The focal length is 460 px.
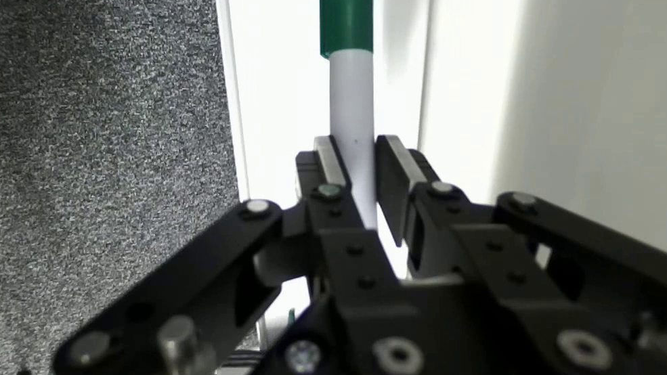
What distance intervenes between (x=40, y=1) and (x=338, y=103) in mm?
777

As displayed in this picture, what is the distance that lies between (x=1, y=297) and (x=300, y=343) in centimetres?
110.9

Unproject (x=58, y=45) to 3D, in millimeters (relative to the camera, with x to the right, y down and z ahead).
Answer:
(-475, -245, 753)

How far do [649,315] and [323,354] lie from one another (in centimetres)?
7.7

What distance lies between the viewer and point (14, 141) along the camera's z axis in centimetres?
79.5

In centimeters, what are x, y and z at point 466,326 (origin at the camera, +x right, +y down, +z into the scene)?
(2.5, 2.7, 9.3)

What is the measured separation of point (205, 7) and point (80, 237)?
1.766 ft

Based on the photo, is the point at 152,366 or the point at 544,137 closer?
the point at 152,366

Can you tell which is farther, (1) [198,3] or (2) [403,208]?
(1) [198,3]

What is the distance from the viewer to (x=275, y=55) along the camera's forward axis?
23.1 cm

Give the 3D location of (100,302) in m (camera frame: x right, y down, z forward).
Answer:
(-0.531, 0.264, 1.023)

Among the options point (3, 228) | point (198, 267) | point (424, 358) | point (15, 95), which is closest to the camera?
point (424, 358)

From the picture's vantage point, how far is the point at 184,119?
2.945ft

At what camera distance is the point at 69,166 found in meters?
0.855

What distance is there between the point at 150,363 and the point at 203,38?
0.847 m

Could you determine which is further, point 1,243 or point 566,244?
point 1,243

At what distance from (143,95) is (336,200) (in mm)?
821

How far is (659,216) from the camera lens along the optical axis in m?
0.430

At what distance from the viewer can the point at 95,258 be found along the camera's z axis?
96.4 centimetres

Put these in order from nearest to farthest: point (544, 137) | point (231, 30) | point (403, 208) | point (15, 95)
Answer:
point (403, 208)
point (231, 30)
point (544, 137)
point (15, 95)

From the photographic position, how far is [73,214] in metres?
0.901

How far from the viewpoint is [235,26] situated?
21.9cm

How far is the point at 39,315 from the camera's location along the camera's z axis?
97.9cm
